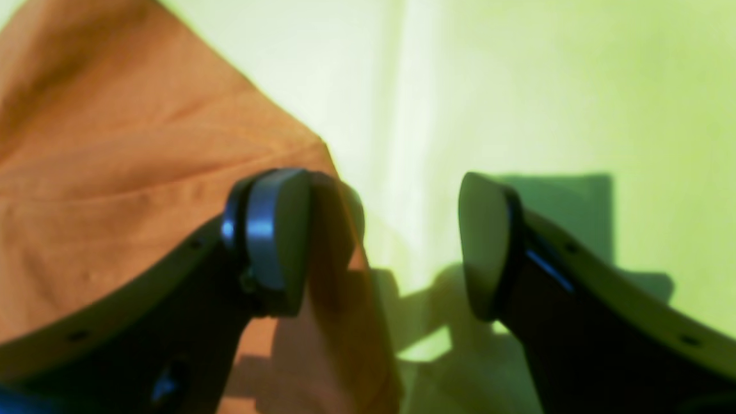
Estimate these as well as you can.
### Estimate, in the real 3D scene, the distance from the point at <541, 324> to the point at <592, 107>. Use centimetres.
8.3 cm

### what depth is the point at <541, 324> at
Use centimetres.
7.4 cm

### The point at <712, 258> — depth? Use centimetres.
11.2 cm

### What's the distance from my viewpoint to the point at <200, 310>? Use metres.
0.071 m

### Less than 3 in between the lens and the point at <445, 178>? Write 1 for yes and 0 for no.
0

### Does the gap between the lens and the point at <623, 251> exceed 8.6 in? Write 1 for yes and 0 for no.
0

